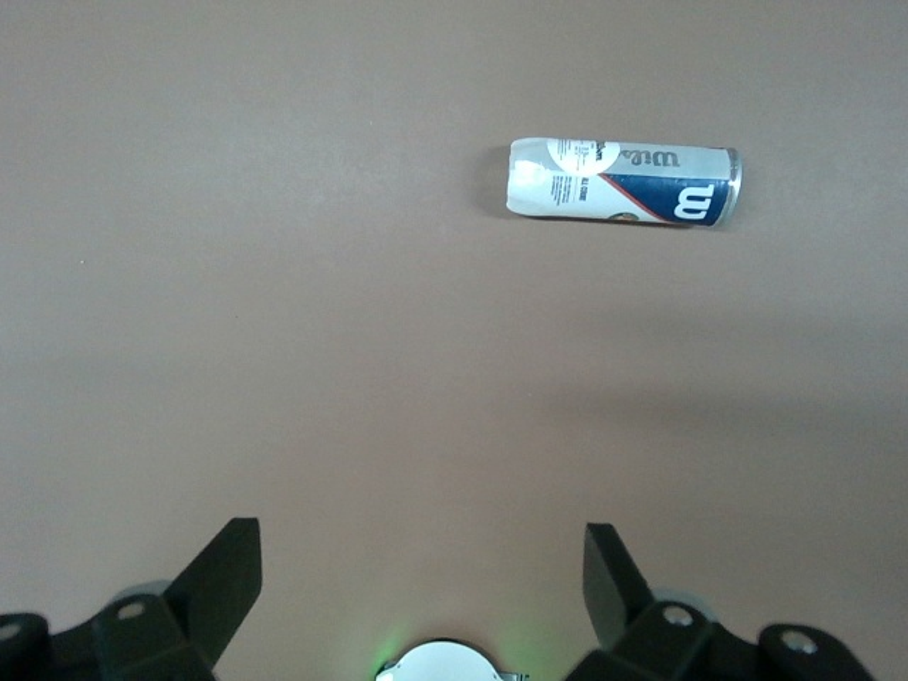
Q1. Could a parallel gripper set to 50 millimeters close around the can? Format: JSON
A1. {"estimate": false}

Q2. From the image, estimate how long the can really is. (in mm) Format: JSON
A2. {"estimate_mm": 216}

